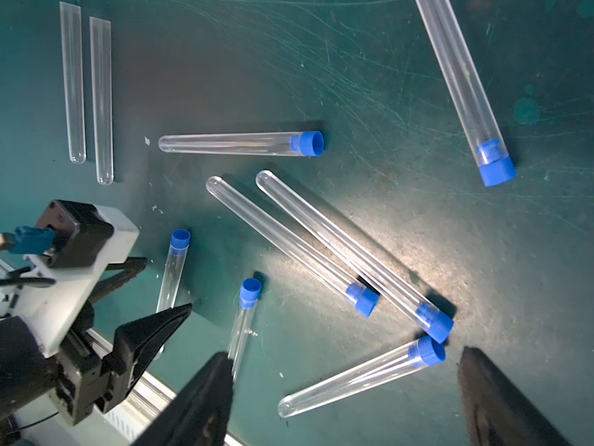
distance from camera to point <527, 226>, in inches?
approximately 5.9 inches
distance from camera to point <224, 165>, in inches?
approximately 10.3 inches
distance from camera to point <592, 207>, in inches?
approximately 5.2 inches
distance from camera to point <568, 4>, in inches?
approximately 4.7 inches
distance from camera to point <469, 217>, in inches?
approximately 6.5 inches
